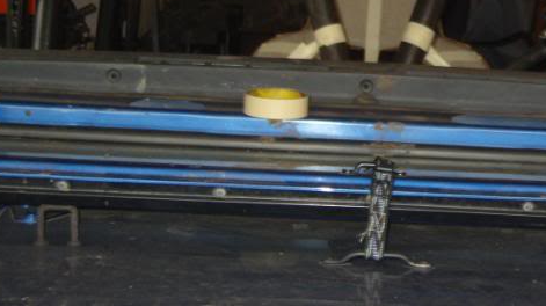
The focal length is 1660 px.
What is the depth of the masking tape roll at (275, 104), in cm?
212.0
